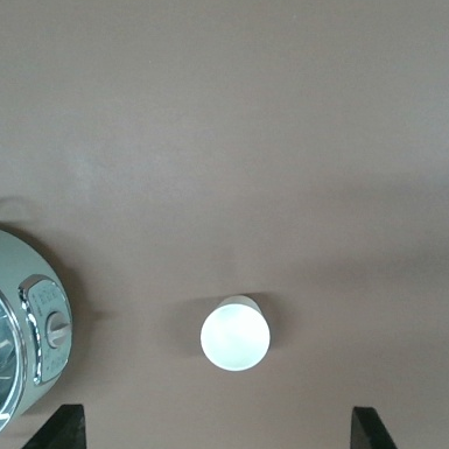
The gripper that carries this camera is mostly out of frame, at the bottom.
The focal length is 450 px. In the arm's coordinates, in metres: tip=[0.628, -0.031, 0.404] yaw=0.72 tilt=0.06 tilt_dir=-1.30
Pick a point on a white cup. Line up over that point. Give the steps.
White cup: at (236, 336)
Where the gripper would land: (246, 263)
Error right in the picture ≈ -0.011 m
Error up in the picture ≈ -0.067 m
Picture right, in the arm's axes = (cos(yaw), sin(yaw)) = (cos(0.72), sin(0.72)) = (0.752, 0.659)
Picture up, in the arm's axes = (-sin(yaw), cos(yaw)) = (-0.659, 0.752)
Move = error right × picture right + error up × picture up = -0.011 × (0.752, 0.659) + (-0.067) × (-0.659, 0.752) = (0.036, -0.058) m
Goal = tip + move = (0.628, -0.031) + (0.036, -0.058) = (0.664, -0.089) m
Length of the move = √(0.036² + (-0.058)²) = 0.068 m
Lined up to begin with (within 0.02 m)? 0.068 ≥ 0.02, so no
